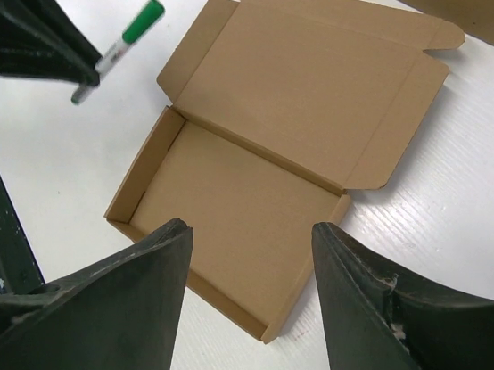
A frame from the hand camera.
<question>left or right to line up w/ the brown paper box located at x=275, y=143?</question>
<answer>Right</answer>
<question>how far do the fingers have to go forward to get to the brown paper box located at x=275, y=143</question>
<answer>Approximately 5.4in</answer>
